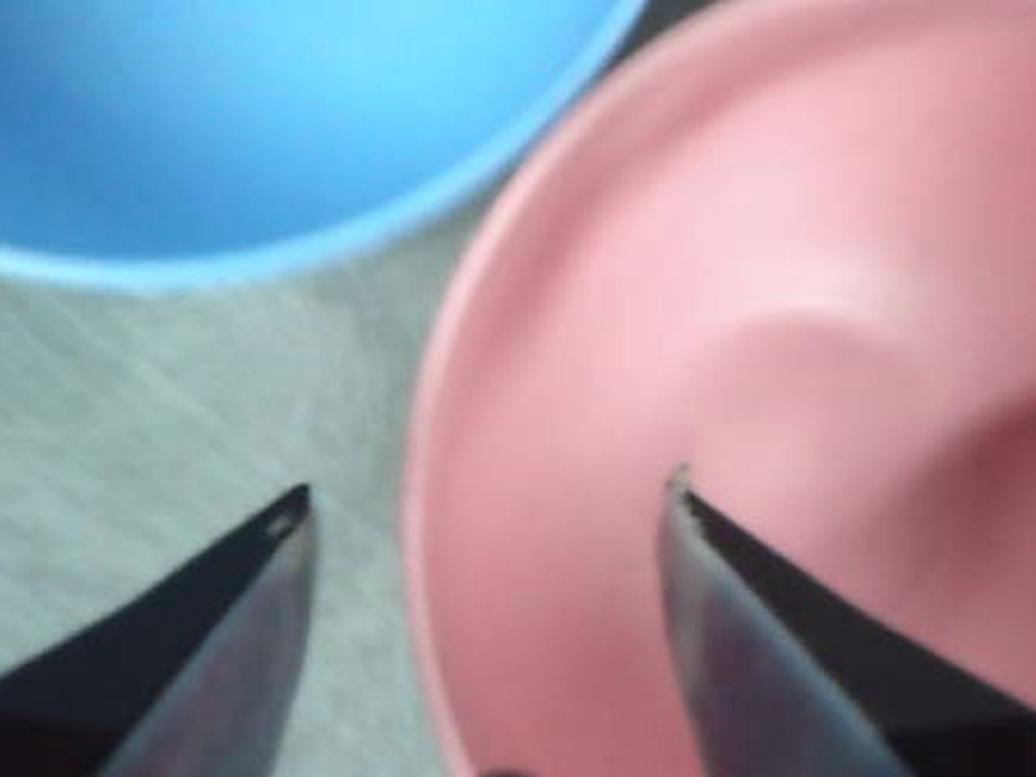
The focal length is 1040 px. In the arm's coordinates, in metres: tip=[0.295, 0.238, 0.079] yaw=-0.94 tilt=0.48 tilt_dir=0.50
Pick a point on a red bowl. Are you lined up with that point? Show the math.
Red bowl: pixel (866, 386)
Spot straight below the gripper: (483, 503)
Gap right in the image: about 0.073 m
Gap up in the image: about 0.019 m
Image right, in the arm's axes = (cos(yaw), sin(yaw)) = (cos(-0.94), sin(-0.94)) = (0.590, -0.808)
Image up, in the arm's axes = (-sin(yaw), cos(yaw)) = (0.808, 0.590)
Move = gap right * image right + gap up * image up = 0.073 * (0.590, -0.808) + 0.019 * (0.808, 0.590) = (0.058, -0.048) m
Goal = tip + move = (0.295, 0.238) + (0.058, -0.048) = (0.353, 0.190) m
Length of the move = sqrt(0.058^2 + (-0.048)^2) = 0.075 m
Lined up (within 0.02 m)? 0.075 >= 0.02, so no
